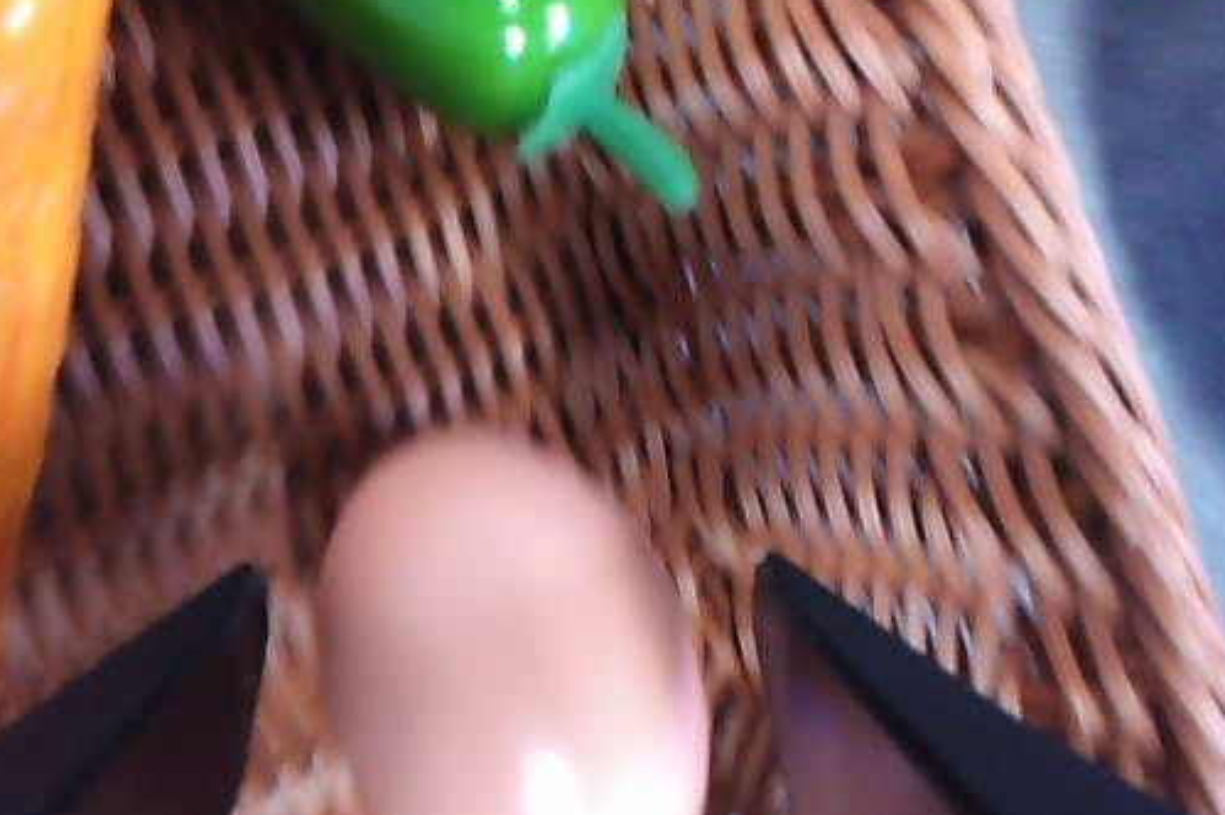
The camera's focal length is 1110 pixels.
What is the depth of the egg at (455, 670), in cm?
13.3
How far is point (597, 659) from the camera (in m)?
0.126
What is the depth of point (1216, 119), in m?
0.203
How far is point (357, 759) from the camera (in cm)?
13.2
